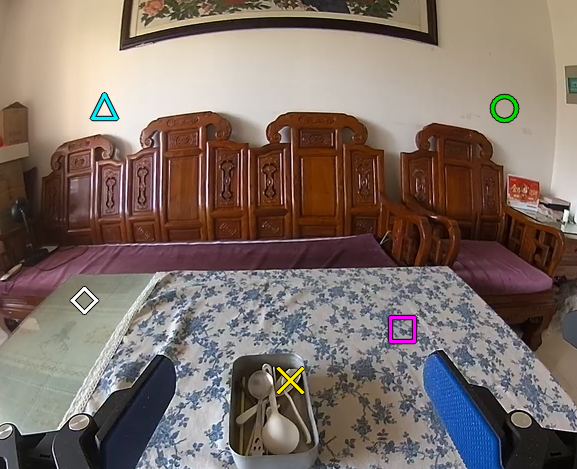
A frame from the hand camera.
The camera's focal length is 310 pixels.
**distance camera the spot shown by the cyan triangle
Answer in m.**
1.50 metres.

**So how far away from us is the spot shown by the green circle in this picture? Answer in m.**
About 1.49 metres from the camera.

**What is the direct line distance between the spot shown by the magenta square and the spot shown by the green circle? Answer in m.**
About 1.72 metres.

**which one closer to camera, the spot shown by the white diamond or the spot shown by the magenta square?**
It looks like the spot shown by the magenta square is nearer.

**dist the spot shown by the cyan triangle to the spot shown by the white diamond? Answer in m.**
I'd say 1.31 metres.

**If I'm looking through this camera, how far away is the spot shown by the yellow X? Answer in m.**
About 0.49 metres.

